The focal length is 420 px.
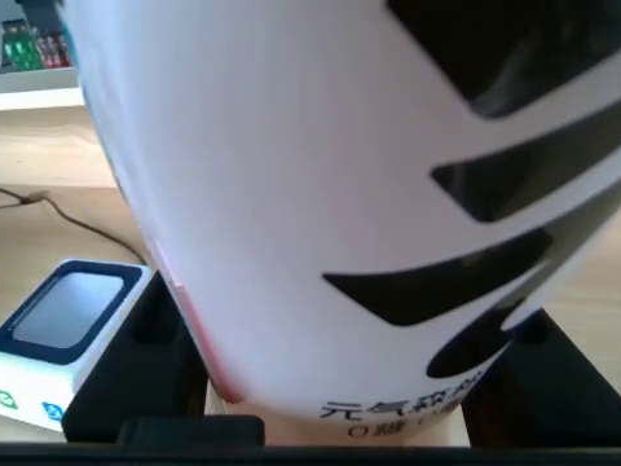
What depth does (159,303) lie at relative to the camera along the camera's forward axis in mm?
89

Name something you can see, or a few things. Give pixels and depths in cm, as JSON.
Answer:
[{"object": "scanner", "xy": [64, 339], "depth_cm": 27.4}, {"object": "held bottle", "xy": [373, 193], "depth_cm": 4.4}]

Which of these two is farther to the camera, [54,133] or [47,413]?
[54,133]

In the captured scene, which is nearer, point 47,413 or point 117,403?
point 117,403

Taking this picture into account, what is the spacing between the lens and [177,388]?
74 mm

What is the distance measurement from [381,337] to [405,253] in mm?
16

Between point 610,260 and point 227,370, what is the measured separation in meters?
0.381

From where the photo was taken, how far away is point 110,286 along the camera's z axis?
1.014ft

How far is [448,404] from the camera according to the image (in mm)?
80

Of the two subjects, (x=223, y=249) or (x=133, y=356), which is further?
(x=133, y=356)

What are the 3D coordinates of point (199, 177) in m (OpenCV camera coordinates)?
(-0.012, -0.006, 0.044)

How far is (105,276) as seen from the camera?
1.043 ft

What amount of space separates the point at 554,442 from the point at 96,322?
284 mm

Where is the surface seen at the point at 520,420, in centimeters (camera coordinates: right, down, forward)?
(3.6, 3.2, 7.4)

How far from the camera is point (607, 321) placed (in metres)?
0.306

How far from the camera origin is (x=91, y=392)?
0.071m

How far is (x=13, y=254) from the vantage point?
1.617 feet
